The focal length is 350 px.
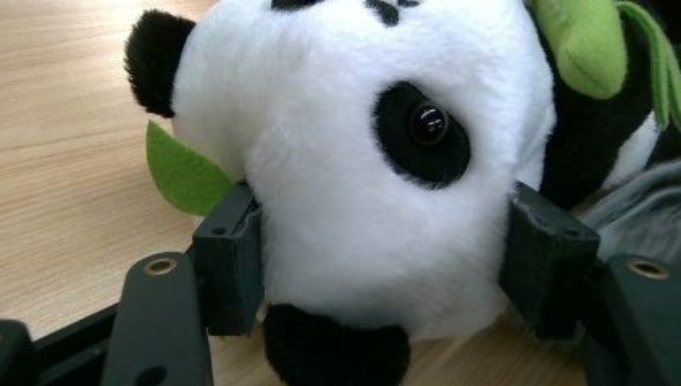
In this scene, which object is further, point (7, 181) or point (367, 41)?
point (7, 181)

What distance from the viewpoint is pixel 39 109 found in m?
0.155

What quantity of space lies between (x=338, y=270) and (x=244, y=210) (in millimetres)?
24

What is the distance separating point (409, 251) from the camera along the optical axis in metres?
0.075

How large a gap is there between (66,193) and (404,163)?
139 millimetres

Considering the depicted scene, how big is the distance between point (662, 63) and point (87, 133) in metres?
0.217

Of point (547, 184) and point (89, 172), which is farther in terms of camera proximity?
point (89, 172)

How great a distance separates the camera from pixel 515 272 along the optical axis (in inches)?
3.02

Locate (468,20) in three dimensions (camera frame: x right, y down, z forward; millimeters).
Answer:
(27, -37, 74)

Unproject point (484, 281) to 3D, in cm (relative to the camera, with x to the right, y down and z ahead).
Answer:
(3.5, 2.1, 8.3)

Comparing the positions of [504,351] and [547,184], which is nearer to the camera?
[547,184]

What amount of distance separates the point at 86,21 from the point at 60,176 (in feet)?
0.337

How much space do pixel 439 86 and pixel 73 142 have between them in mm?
157

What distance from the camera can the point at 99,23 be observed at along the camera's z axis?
192 millimetres

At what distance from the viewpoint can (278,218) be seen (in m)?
0.080

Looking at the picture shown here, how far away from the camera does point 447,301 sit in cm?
8.3

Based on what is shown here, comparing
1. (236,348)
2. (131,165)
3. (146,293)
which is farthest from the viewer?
(131,165)

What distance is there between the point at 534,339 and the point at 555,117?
0.110 m

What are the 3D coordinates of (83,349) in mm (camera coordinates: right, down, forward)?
(-45, 27, 61)

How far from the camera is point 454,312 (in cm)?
8.5

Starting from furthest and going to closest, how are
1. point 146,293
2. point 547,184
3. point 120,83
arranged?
point 120,83 → point 547,184 → point 146,293

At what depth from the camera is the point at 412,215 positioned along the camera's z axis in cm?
7.4

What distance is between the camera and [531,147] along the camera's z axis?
8.7 centimetres
